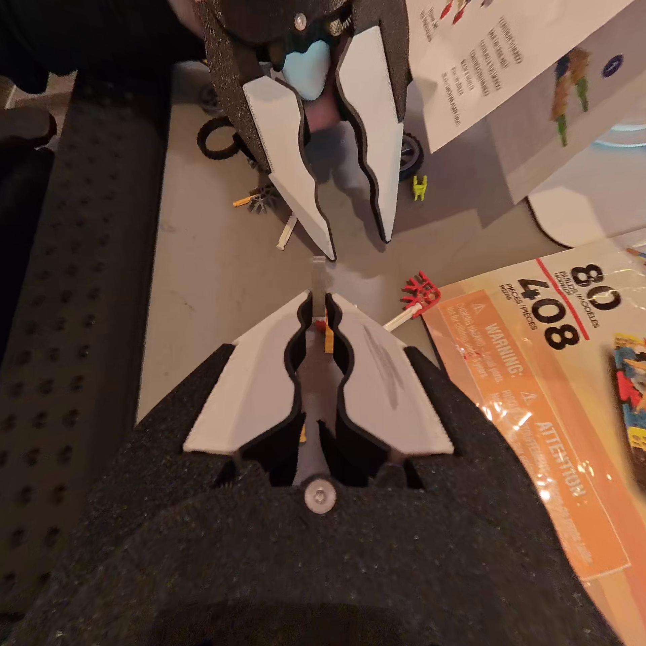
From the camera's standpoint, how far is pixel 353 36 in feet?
0.431

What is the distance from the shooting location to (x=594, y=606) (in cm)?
4.2

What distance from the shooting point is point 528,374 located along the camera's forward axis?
15.5cm

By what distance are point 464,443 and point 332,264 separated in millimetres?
160

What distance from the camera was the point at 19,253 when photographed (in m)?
0.220

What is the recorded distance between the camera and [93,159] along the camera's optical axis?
236 millimetres

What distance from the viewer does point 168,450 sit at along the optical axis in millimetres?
63

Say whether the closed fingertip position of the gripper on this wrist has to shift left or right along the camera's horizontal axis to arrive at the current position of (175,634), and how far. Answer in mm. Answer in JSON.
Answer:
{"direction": "left", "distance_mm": 21}

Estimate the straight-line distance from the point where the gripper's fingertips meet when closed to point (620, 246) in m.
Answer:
0.200

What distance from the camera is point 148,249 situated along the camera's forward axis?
223 mm

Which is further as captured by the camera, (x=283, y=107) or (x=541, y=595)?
(x=283, y=107)

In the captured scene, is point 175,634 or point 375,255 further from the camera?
point 375,255

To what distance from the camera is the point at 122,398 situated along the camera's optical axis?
18.6 cm

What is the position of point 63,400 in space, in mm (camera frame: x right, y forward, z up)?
(-170, 178, -51)

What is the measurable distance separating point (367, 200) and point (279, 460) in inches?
8.03

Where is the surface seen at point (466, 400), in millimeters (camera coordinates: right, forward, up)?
(41, 76, -22)

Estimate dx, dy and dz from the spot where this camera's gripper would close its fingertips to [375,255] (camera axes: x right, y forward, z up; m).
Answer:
(0.039, 0.051, 0.036)

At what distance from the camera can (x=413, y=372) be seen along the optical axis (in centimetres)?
8.5

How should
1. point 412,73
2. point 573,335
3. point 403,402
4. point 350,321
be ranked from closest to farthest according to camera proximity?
point 403,402 < point 350,321 < point 412,73 < point 573,335

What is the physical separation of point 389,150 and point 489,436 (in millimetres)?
151

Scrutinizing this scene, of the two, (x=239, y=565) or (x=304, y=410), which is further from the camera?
(x=304, y=410)

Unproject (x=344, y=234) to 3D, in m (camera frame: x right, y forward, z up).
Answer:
(0.017, 0.211, 0.069)

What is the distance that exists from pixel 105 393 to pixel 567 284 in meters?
0.310

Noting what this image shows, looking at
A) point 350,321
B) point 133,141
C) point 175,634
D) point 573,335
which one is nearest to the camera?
point 175,634

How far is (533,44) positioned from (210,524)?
0.550ft

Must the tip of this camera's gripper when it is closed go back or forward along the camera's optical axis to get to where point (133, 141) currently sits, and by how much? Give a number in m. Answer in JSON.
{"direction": "forward", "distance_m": 0.087}

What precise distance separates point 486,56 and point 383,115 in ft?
0.165
